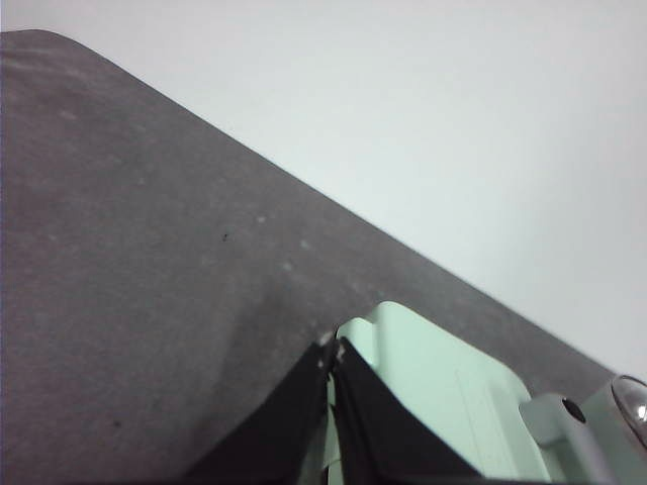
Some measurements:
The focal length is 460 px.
> dist the flat griddle cover seen at 439,389 to the spot at pixel 340,69? [centimetres] No need to be exact.
Approx. 50 cm.
> What's the camera's distance to the flat griddle cover seen at 439,389? [centimetres] No need to be exact.
Approx. 33 cm.
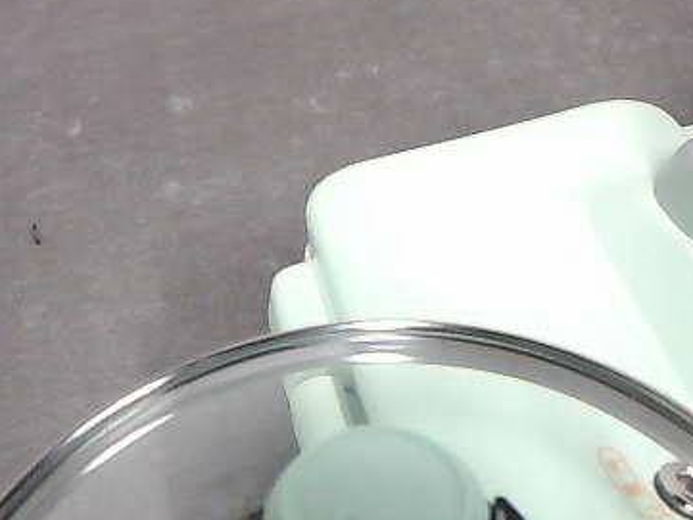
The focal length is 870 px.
> dist the spot at pixel 473,223 to the flat mint-green griddle cover seen at 519,267? [centimetres] No need to be exact.
Approx. 3 cm.
> What's the camera's distance to the flat mint-green griddle cover seen at 519,267? [centimetres] No need to be exact.
Approx. 32 cm.
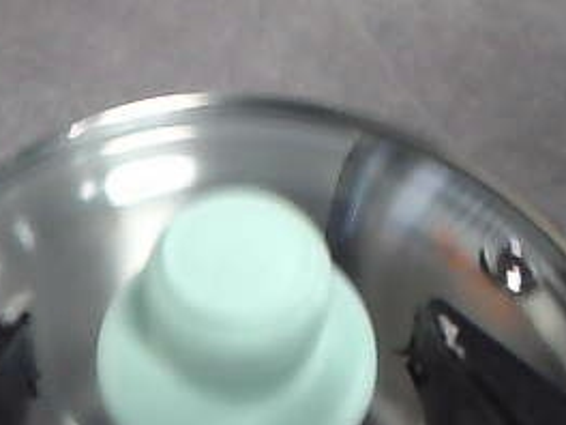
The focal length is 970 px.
> dist the spot at pixel 258,396 to the spot at pixel 483,112? [centimetres] No need to be exact.
Approx. 31 cm.
> What's the camera's distance to the knob seen at 236,331? [centimetres] No need to be exact.
Approx. 16 cm.
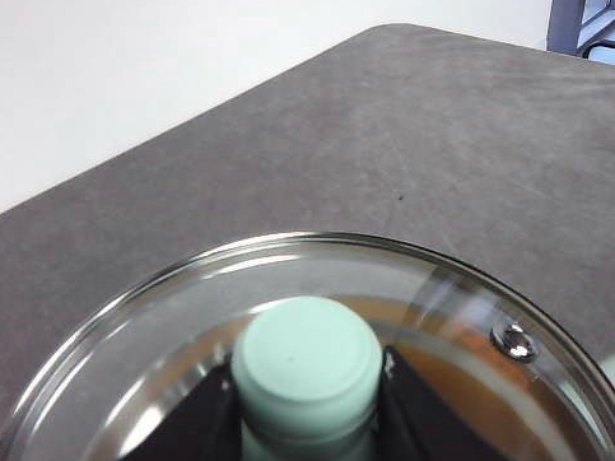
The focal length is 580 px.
> dist the mint-green knob seen at 308,364 to the spot at pixel 75,312? [centimetres] No need to be exact.
Approx. 38 cm.
> What's the camera's distance to the mint-green knob seen at 308,364? [centimetres] No need to be exact.
Approx. 11 cm.
